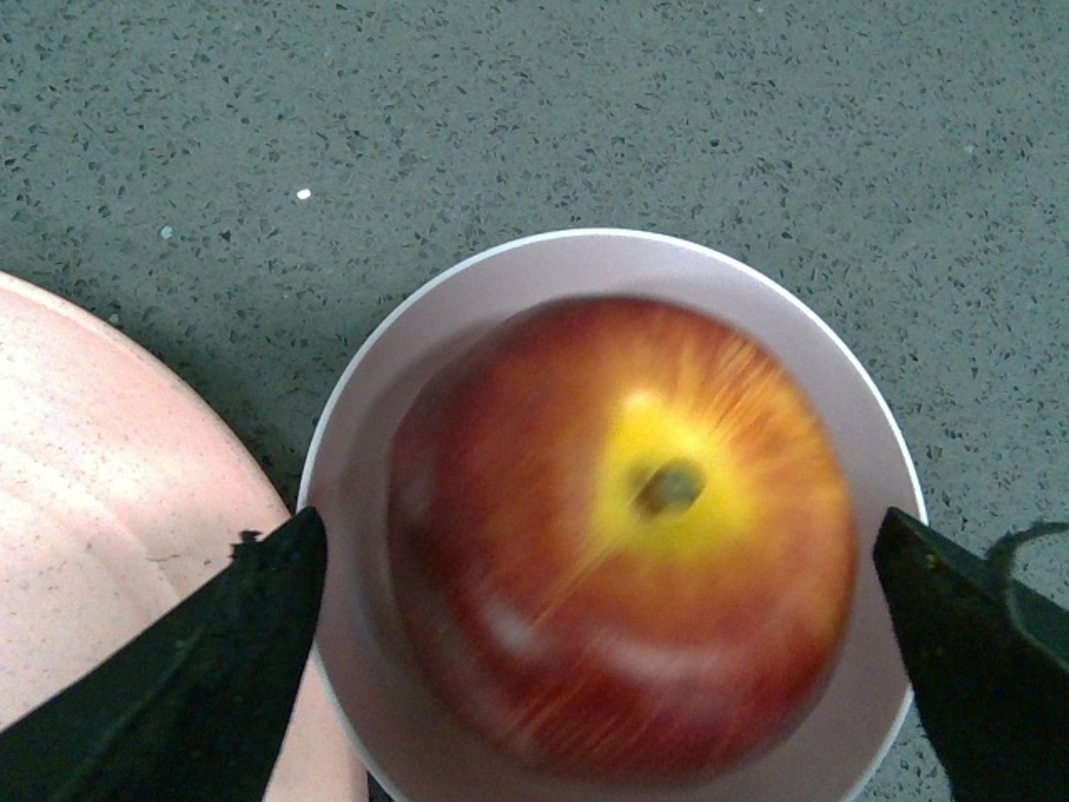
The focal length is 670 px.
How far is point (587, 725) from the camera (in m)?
0.086
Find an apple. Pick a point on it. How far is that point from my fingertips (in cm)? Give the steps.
Where the fingertips would meet: at (600, 532), depth ≈ 10.2 cm
Apple: at (622, 538), depth ≈ 8.9 cm
Ahead = object depth − fingertip depth = 8.9 − 10.2 = -1.3 cm
Right of the fingertips ≈ 0.2 cm
Down from the fingertips ≈ -0.1 cm
Total distance = √(ahead² + right² + down²) = √((-1.3)² + 0.2² + (-0.1)²) = 1.3 cm
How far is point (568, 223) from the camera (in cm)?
18.9
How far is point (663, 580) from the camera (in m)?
0.088
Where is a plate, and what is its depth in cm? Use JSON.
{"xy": [131, 488], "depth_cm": 13.7}
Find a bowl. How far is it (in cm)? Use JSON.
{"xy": [443, 772], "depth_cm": 10.8}
